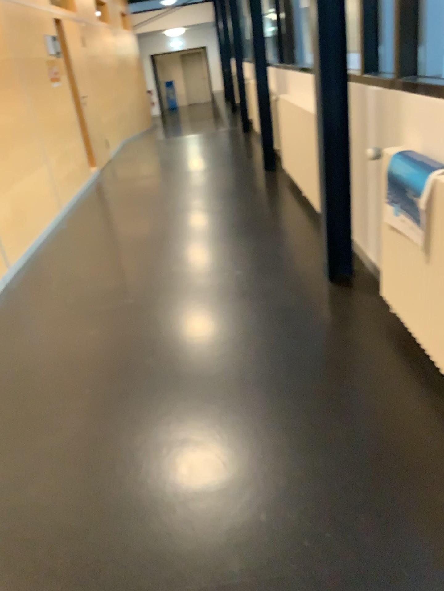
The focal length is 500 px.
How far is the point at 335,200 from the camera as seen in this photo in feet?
9.39

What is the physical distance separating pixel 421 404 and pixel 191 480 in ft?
3.08

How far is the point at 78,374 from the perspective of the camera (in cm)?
249

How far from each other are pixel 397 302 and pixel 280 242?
1.44 m

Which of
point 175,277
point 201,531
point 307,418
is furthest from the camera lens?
point 175,277

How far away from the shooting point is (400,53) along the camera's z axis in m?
2.34

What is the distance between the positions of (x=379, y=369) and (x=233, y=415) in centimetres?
68

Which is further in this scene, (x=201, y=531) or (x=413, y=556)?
(x=201, y=531)

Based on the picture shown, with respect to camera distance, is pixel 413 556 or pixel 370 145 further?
pixel 370 145

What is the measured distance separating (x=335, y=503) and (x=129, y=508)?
69 cm

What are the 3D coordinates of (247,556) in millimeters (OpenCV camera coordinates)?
(78, 790, 1467)

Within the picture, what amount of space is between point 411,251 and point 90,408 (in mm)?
1573

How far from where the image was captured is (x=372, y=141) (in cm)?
264

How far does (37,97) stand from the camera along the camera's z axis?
468 cm

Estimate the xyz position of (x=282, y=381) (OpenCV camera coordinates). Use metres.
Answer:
(0.27, 0.41, 2.22)

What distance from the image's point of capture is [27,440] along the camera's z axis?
208cm

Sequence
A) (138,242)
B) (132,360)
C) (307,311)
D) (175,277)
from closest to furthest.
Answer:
(132,360)
(307,311)
(175,277)
(138,242)

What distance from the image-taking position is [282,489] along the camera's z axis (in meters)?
1.67

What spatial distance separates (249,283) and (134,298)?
2.48ft

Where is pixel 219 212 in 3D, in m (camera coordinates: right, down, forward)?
(-0.01, -0.72, 4.65)

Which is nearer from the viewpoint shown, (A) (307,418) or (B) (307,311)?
(A) (307,418)

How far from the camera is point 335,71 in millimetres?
2533

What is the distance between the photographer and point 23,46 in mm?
4480
